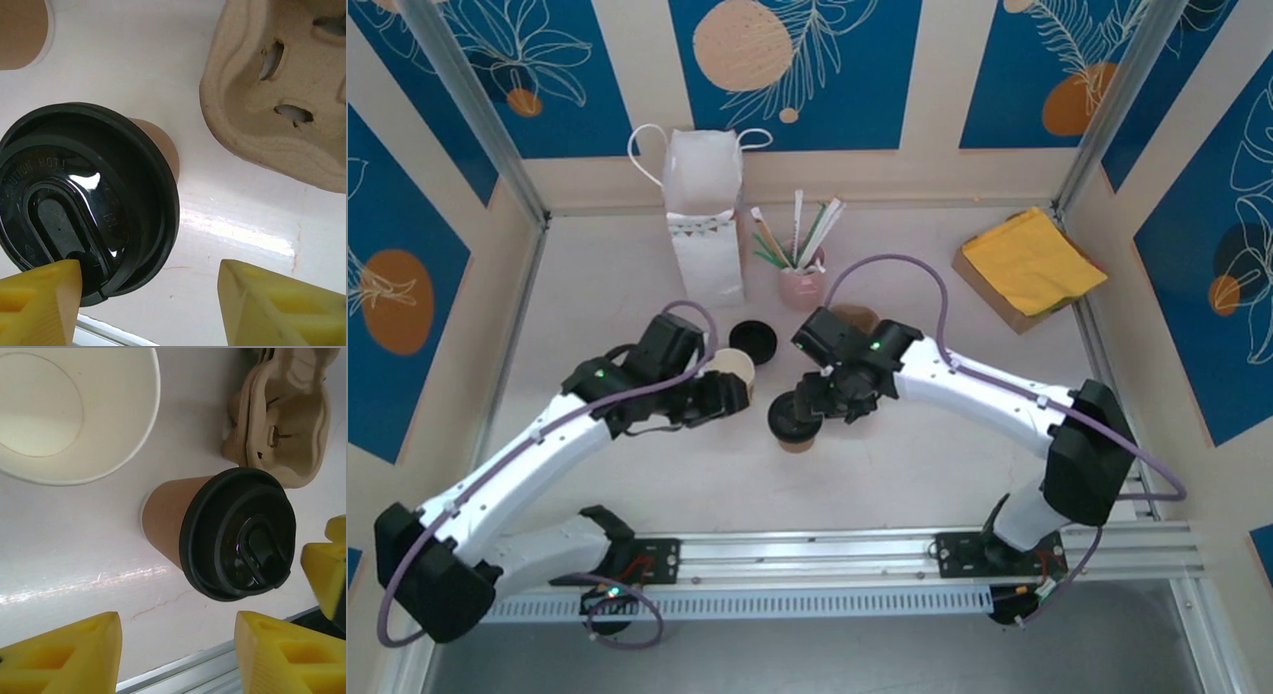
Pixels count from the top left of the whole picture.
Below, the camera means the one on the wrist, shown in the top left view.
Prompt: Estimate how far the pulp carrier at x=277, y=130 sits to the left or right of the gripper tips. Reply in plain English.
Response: For the fingers to line up with the pulp carrier at x=277, y=130, the hand should shift 6.3 centimetres right.

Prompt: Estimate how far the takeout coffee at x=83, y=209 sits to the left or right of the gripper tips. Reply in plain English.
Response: For the fingers to line up with the takeout coffee at x=83, y=209, the hand should shift 2.5 centimetres left.

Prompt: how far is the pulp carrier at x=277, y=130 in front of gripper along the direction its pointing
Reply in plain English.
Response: The fingertips would come level with the pulp carrier at x=277, y=130 after a forward move of 6.5 centimetres.

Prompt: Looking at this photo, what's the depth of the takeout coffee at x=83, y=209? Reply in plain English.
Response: The camera's distance to the takeout coffee at x=83, y=209 comes out to 10.7 centimetres.

